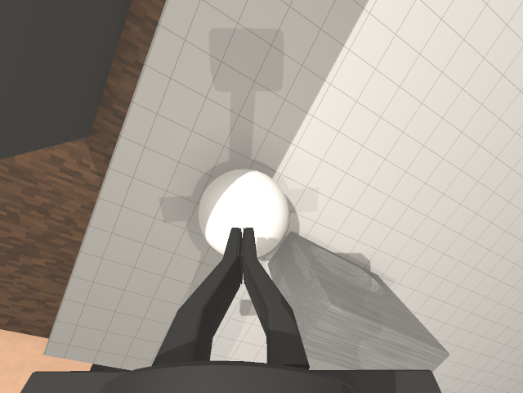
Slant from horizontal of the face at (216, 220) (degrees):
39 degrees
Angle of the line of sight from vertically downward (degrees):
22 degrees
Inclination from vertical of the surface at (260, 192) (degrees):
40 degrees
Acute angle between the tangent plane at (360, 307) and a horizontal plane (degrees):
90 degrees
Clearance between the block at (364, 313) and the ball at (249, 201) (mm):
26mm
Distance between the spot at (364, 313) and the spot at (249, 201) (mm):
107mm
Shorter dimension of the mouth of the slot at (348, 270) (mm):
44mm
